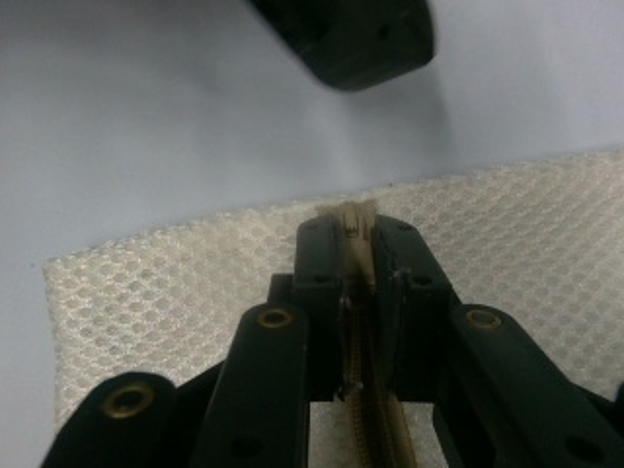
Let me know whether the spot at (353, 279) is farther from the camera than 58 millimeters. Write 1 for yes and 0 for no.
1
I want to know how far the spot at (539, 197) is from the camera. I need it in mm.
about 116 millimeters
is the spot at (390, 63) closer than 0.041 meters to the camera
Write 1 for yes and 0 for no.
0
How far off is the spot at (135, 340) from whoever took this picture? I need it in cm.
about 11.3 centimeters
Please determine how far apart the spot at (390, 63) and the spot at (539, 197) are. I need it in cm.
about 6.4 centimeters
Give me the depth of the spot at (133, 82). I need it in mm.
about 135 millimeters
